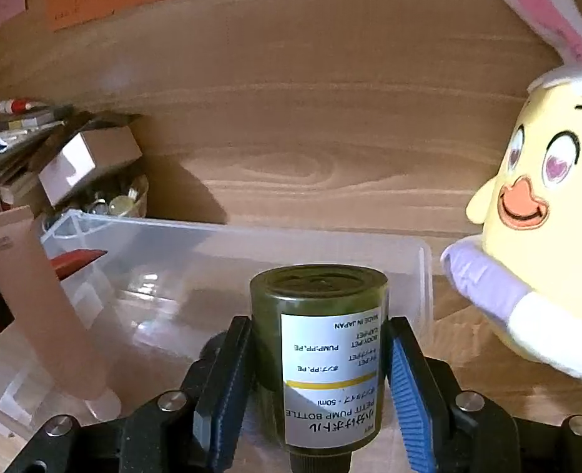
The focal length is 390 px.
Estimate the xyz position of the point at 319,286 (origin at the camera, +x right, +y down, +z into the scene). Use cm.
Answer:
(0.8, 1.4, 10.5)

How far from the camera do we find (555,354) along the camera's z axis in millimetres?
137

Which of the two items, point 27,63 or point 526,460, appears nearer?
point 526,460

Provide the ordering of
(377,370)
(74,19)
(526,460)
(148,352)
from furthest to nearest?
1. (74,19)
2. (148,352)
3. (377,370)
4. (526,460)

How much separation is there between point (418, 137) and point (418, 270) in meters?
0.12

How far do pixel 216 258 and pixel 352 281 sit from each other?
151mm

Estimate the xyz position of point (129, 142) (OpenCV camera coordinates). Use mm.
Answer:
(-151, -86, 330)

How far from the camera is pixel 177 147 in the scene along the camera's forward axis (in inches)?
13.27

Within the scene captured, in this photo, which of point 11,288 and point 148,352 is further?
point 148,352

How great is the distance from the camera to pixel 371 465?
6.89 inches

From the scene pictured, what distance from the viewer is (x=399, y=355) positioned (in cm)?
9.7

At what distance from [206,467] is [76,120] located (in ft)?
1.05

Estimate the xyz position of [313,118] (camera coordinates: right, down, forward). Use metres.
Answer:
(0.017, -0.092, 0.293)

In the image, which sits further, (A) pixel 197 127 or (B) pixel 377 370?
(A) pixel 197 127

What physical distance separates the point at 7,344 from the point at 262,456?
17.9 centimetres

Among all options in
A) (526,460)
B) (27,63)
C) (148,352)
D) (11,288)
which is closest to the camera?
(526,460)

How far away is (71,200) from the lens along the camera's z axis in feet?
1.00

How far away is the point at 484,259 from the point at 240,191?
0.23 meters

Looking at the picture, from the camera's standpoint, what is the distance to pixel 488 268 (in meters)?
0.18

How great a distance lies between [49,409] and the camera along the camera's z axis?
0.21 m

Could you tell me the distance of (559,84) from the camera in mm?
158

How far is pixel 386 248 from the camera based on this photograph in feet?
0.69

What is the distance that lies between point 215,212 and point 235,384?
0.949ft
